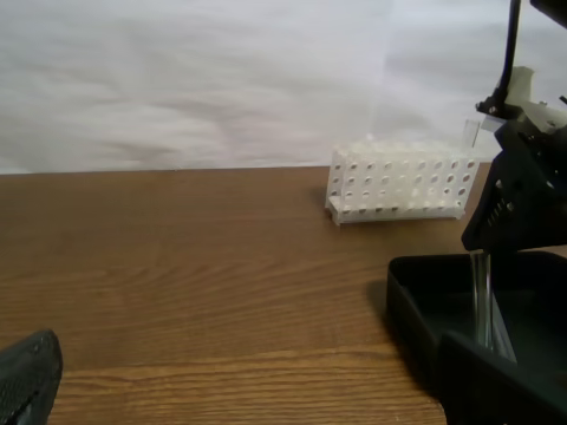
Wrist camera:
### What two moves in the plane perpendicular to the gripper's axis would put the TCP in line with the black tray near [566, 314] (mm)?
The in-plane displacement from the gripper axis to the black tray near [566, 314] amounts to 286 mm to the right and 167 mm down.

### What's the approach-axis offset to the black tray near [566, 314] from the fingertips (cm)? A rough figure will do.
22 cm along the approach axis.

